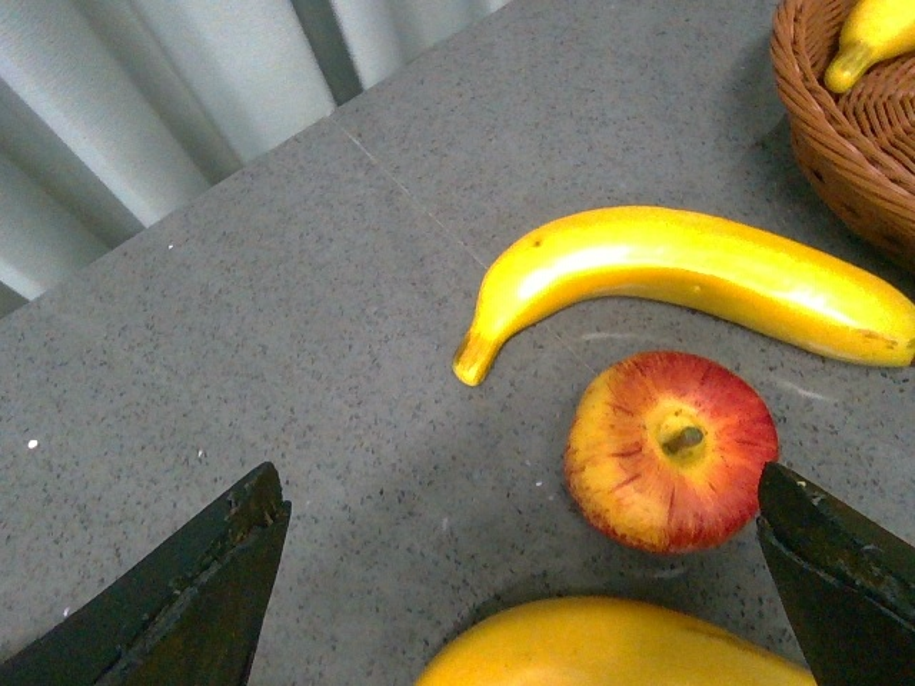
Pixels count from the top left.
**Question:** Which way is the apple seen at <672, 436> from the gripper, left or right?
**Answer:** I'd say right.

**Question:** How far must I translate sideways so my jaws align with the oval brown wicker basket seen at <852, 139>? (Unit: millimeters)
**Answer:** Close to 150 mm to the right.

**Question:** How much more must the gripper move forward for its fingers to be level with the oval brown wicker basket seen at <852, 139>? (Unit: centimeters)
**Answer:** 16.1 cm or so.

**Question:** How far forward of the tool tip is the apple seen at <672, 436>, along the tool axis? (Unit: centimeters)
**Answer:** That'd be 7.2 cm.

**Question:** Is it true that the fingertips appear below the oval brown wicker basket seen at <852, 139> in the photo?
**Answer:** Yep.

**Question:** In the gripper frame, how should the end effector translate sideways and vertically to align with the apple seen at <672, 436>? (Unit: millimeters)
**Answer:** The gripper should go 63 mm to the right and 50 mm down.

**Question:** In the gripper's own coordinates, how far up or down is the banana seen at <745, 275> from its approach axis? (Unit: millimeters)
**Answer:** It's 20 mm down.

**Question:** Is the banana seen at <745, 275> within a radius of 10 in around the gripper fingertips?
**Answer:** Yep.

